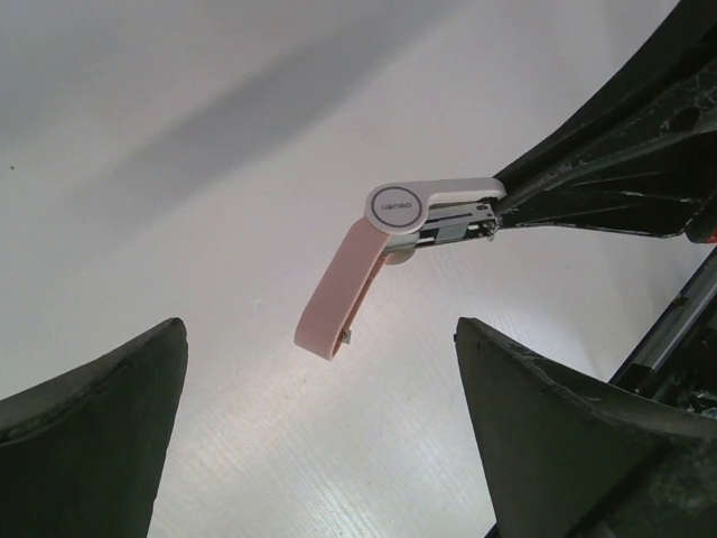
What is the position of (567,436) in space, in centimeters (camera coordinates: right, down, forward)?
(3.6, 2.9, 8.4)

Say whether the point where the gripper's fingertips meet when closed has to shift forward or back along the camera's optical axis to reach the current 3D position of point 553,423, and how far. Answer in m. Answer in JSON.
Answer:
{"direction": "back", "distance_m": 0.060}

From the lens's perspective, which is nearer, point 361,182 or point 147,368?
point 147,368

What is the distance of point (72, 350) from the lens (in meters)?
0.217

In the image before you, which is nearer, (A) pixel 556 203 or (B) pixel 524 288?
(A) pixel 556 203

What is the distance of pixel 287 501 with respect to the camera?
0.292 metres

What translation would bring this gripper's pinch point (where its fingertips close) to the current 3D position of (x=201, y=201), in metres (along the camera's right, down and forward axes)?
(-0.068, -0.053, 0.092)

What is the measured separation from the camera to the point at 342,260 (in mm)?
190

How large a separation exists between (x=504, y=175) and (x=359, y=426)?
18.6 cm

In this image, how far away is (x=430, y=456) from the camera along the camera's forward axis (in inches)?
13.91

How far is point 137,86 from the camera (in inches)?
8.56

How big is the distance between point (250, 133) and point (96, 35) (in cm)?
8.1

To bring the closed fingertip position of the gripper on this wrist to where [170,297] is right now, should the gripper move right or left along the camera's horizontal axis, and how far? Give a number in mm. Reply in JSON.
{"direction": "left", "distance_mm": 83}

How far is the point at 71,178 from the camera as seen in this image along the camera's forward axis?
20.8cm

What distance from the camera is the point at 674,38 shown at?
0.173 metres

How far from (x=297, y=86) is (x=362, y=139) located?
49 millimetres

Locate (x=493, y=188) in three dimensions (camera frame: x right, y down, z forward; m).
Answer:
(0.057, -0.034, 0.210)

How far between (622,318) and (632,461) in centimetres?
45.0

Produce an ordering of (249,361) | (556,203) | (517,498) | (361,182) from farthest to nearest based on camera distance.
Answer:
(361,182) > (249,361) > (556,203) > (517,498)

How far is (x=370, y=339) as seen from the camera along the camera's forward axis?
1.016 ft

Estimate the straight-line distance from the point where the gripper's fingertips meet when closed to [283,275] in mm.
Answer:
127

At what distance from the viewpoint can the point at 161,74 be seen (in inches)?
8.77

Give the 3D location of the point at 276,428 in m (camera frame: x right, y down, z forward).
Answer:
(-0.049, 0.094, 0.281)

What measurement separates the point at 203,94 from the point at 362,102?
0.094 m

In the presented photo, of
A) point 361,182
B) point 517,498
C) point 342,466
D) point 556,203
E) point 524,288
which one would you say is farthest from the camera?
point 524,288

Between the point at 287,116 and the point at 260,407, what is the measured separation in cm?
16.4

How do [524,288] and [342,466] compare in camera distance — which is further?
[524,288]
